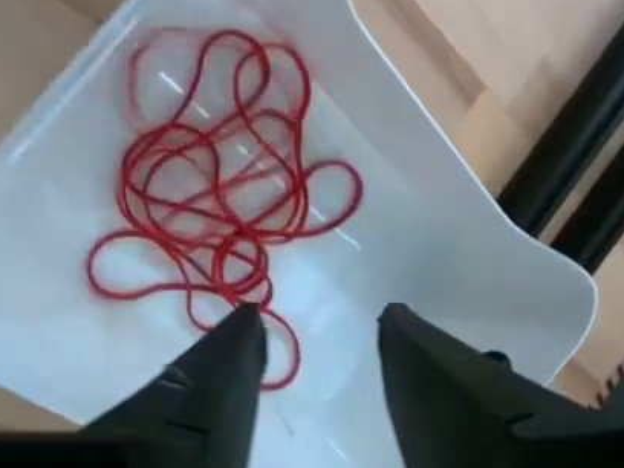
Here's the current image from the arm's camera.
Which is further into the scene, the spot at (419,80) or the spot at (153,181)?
The farther one is the spot at (419,80).
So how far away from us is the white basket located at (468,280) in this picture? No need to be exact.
Its depth is about 22 centimetres.
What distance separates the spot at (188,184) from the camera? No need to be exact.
20 centimetres.
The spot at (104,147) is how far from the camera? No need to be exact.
About 18 centimetres.
